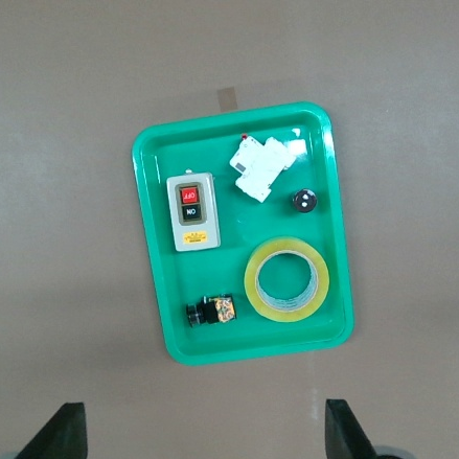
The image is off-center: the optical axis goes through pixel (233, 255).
camera frame (x right, y up, z backward): where is the tape relative to the fingertip point, in mm?
(87, 28, -414)
